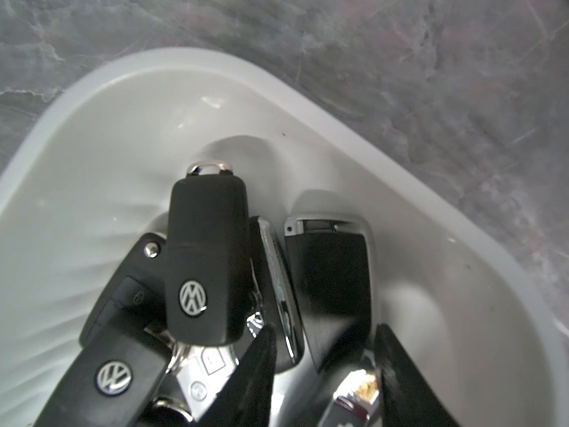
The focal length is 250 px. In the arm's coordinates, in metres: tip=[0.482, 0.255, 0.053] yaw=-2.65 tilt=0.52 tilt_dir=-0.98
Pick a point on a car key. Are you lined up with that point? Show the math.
Car key: at (209, 281)
Spot straight below the gripper: (318, 321)
Gap right in the picture ≈ -0.043 m
Gap up in the picture ≈ 0.020 m
Picture right, in the arm's axes = (cos(yaw), sin(yaw)) = (cos(-2.65), sin(-2.65)) = (-0.882, -0.472)
Picture up, in the arm's axes = (-sin(yaw), cos(yaw)) = (0.472, -0.882)
Move = gap right × picture right + gap up × picture up = -0.043 × (-0.882, -0.472) + 0.020 × (0.472, -0.882) = (0.047, 0.003) m
Target = tip + move = (0.482, 0.255) + (0.047, 0.003) = (0.529, 0.258) m
Length of the move = √(0.047² + 0.003²) = 0.047 m
Lined up (within 0.02 m)? 0.047 ≥ 0.02, so no
